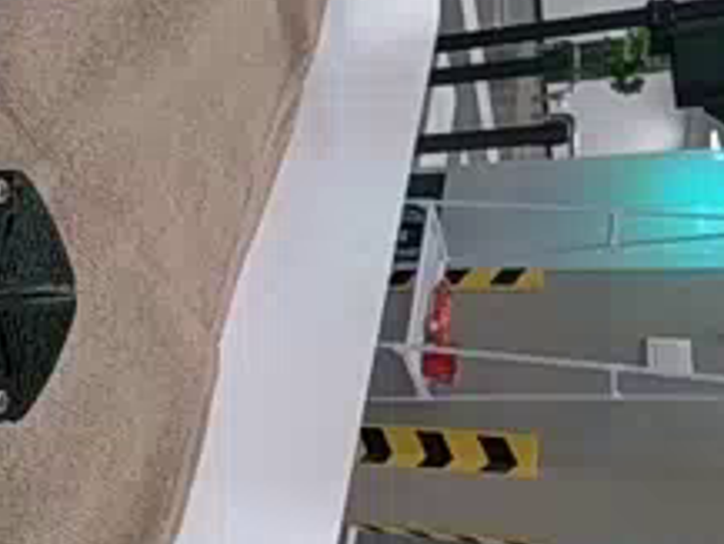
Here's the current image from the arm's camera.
In this image, the depth of the spot at pixel (392, 215) is roughly 62.7 centimetres.
As the crow flies, the spot at pixel (475, 25) to the spot at pixel (95, 462) is 651.4 centimetres.
In this photo, of the spot at pixel (475, 25) and the spot at pixel (508, 445), the one closer to the camera is the spot at pixel (508, 445).
The distance from the spot at pixel (392, 215) to the spot at pixel (668, 518) is 203.8 centimetres.
The spot at pixel (508, 445) and the spot at pixel (105, 38) are 206.6 centimetres apart.
The spot at pixel (135, 472) sits 25.2 centimetres from the camera.
